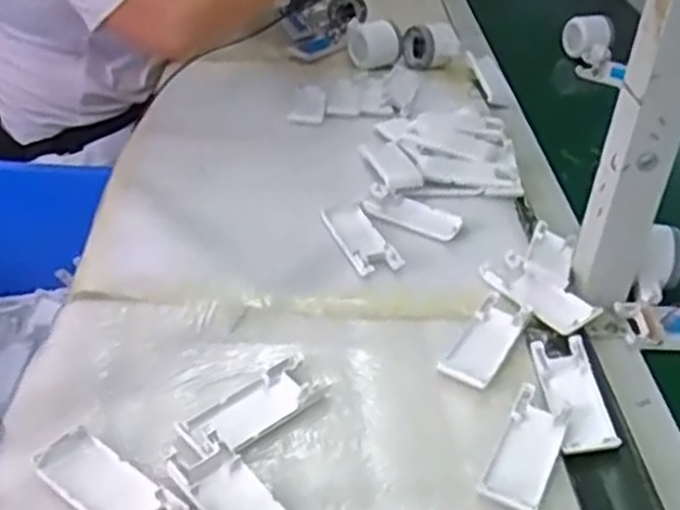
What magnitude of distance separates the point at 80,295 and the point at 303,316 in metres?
0.177

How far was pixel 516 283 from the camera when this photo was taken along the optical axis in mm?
664

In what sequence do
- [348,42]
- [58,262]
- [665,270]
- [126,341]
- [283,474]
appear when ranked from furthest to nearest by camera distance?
[348,42]
[58,262]
[665,270]
[126,341]
[283,474]

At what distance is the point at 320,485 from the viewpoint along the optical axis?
1.617 feet

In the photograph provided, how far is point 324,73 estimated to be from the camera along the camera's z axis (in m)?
1.039

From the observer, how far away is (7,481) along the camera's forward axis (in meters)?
0.474

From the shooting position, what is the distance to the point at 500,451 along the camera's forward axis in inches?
20.50

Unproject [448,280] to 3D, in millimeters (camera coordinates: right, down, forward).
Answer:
(92, 22, 666)

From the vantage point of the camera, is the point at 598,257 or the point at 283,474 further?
the point at 598,257

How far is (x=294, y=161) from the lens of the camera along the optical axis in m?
0.816

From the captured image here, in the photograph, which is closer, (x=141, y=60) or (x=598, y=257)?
(x=598, y=257)

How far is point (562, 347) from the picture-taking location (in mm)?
605

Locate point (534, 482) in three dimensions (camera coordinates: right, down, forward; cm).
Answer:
(12.3, 14.4, 50.0)

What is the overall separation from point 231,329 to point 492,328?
203mm

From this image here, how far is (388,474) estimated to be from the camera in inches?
19.76

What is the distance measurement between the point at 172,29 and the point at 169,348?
14.89 inches

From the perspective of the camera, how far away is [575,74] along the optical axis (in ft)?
3.701

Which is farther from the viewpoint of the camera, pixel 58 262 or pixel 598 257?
pixel 58 262

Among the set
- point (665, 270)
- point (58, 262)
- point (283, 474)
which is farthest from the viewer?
point (58, 262)

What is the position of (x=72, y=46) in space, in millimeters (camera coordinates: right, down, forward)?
(-320, -250, 949)

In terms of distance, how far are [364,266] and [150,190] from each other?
235 millimetres

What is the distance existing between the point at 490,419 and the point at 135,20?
52.9cm

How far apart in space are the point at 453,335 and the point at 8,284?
1.919ft
